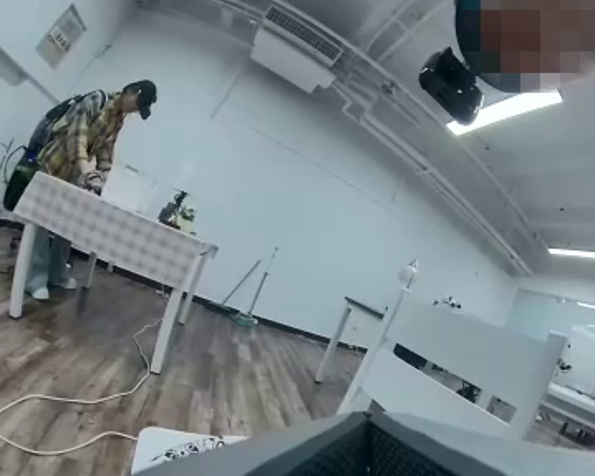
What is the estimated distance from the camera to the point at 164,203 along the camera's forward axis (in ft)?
9.663

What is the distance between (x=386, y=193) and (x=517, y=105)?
7.069ft

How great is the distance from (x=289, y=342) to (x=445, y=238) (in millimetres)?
3157

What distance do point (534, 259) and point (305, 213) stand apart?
5364 millimetres

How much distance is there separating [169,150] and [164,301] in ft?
5.559

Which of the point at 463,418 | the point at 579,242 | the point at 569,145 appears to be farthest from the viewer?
the point at 579,242

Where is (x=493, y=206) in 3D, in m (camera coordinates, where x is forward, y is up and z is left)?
(3.985, 0.798, -3.710)

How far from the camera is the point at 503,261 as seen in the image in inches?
171.77

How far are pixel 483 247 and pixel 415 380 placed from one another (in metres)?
5.159

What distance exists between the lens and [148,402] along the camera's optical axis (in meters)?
0.991

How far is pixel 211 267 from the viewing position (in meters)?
3.067

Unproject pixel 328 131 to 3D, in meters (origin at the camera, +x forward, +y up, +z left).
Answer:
(3.423, 1.460, -0.382)

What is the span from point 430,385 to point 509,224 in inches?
222.24

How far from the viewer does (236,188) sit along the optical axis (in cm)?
314.5

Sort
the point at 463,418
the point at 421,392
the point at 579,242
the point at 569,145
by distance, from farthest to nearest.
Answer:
the point at 579,242
the point at 569,145
the point at 421,392
the point at 463,418

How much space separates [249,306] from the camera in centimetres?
314.7

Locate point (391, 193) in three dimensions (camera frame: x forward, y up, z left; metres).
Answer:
(3.641, 0.717, -1.387)

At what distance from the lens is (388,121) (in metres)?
3.460

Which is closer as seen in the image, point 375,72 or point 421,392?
point 421,392

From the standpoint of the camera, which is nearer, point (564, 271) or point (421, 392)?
point (421, 392)

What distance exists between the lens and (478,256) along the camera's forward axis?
4121 millimetres

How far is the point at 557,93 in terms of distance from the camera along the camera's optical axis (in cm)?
123.7
